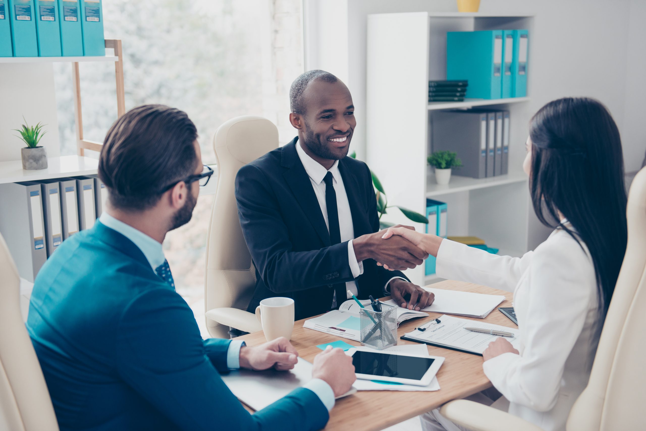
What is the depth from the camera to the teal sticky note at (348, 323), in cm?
153.1
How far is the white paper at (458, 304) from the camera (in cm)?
169.1
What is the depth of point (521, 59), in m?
3.17
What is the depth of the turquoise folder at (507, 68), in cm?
313.1
